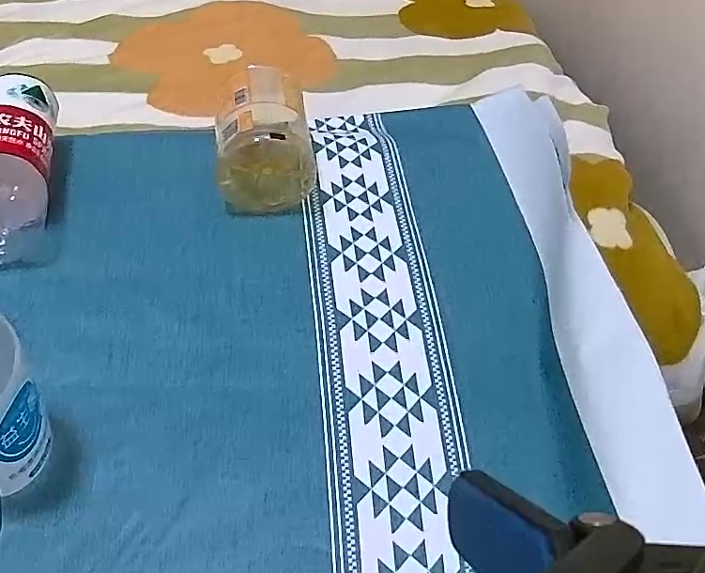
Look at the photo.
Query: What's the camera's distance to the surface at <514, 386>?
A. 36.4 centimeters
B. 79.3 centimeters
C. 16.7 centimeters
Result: A.
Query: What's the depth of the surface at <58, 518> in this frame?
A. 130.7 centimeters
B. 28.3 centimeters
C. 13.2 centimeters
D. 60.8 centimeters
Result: B.
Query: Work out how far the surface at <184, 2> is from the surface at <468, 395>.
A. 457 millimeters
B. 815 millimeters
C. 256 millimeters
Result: B.
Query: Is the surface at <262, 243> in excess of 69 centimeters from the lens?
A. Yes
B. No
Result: B.
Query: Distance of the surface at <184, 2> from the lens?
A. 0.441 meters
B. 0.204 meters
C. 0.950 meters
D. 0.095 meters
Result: C.
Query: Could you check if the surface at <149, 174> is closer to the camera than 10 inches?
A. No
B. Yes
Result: A.
